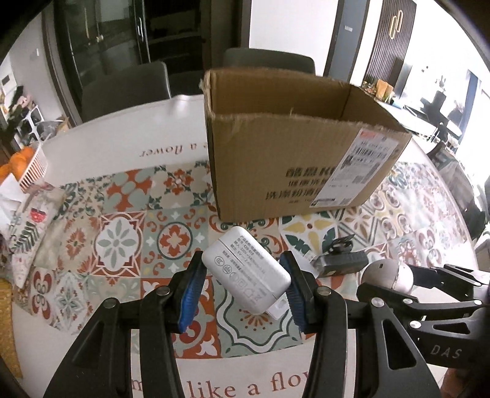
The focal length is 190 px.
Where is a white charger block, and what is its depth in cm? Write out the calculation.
Location: (237, 260)
Endpoints: (227, 289), (266, 250)
Size in the image = √((266 − 227)² + (289 − 250)²) = 55 px
Actual size ≈ 2.7 cm
Depth = focal length × actual size / size in the image = 190 × 2.7 / 55 = 9.3 cm
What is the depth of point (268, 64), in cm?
54.8
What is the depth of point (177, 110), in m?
0.415
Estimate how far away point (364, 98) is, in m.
0.207
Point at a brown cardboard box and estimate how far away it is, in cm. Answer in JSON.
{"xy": [281, 130], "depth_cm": 12.9}
